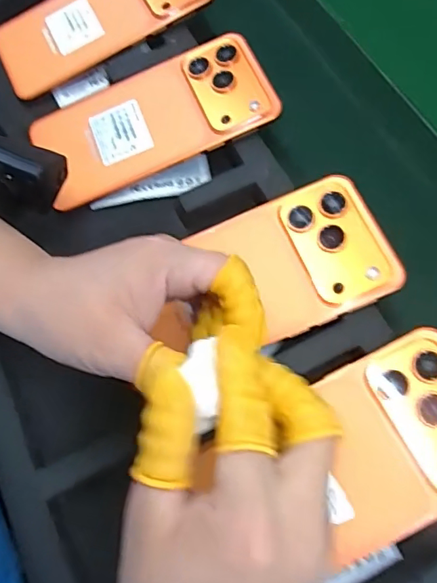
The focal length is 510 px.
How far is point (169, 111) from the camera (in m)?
0.344
